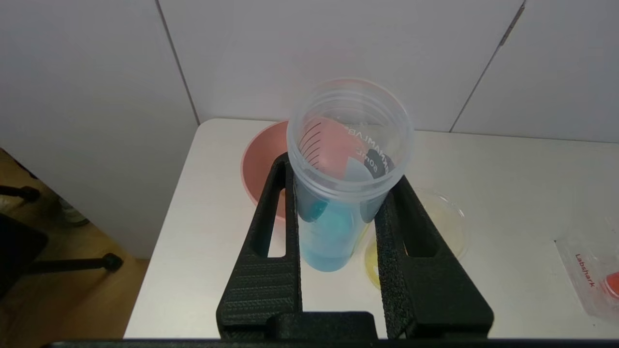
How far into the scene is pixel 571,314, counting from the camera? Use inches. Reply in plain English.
In camera coordinates, pixel 571,314 has a depth of 13.4 in.
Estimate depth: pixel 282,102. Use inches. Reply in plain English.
Along the camera's viewing axis, pixel 282,102 is 18.2 in out.
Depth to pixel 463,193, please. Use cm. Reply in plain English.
Along the camera's viewing axis, pixel 463,193 is 43.0 cm out.
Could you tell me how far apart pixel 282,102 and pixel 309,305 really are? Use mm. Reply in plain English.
Going straight from pixel 282,102 to pixel 309,305 covers 279 mm.
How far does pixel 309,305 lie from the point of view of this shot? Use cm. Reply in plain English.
The depth of pixel 309,305 is 34.5 cm.
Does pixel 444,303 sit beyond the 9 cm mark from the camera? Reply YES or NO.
NO
